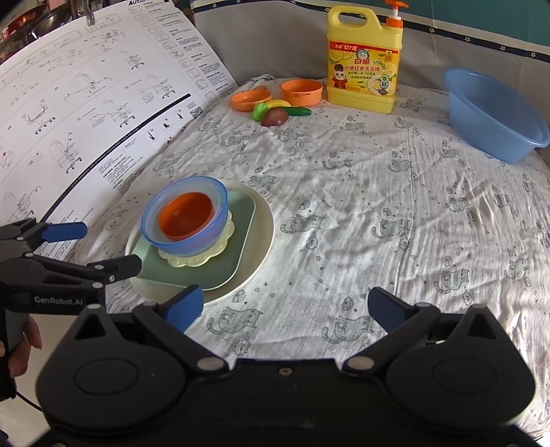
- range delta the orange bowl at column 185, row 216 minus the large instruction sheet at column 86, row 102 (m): -0.092
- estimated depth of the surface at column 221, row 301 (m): 0.245
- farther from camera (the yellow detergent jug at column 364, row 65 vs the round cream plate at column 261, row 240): yellow detergent jug
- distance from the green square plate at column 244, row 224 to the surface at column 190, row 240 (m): 0.072
